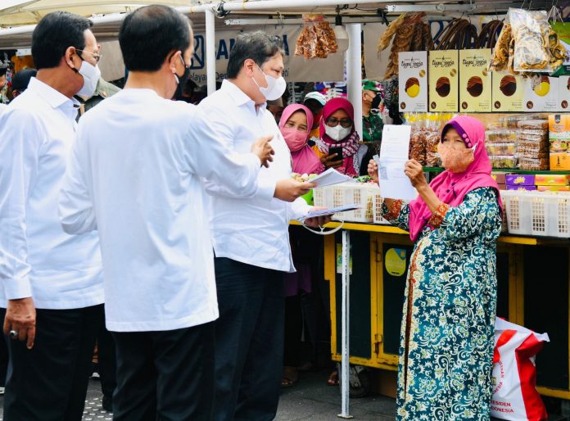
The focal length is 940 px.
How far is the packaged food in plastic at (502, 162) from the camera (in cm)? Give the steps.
Opposite edges: (490, 162), (517, 162)
True size ~ 15.6 cm
Apparent size = 517 - 490 = 27 px
Depth = focal length * true size / apparent size = 940 * 15.6 / 27 = 543.1 cm
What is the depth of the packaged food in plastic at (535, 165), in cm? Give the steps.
Opposite edges: (517, 164), (549, 164)
True size ~ 18.1 cm
Apparent size = 549 - 517 = 32 px
Depth = focal length * true size / apparent size = 940 * 18.1 / 32 = 531.7 cm
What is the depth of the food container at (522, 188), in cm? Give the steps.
Opposite edges: (506, 187), (536, 188)
True size ~ 16.8 cm
Apparent size = sqrt((536 - 506)**2 + (188 - 187)**2) = 30 px
Depth = focal length * true size / apparent size = 940 * 16.8 / 30 = 526.4 cm
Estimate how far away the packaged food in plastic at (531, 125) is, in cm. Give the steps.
Opposite edges: (517, 124), (548, 124)
True size ~ 18.0 cm
Apparent size = 548 - 517 = 31 px
Depth = focal length * true size / apparent size = 940 * 18.0 / 31 = 545.8 cm
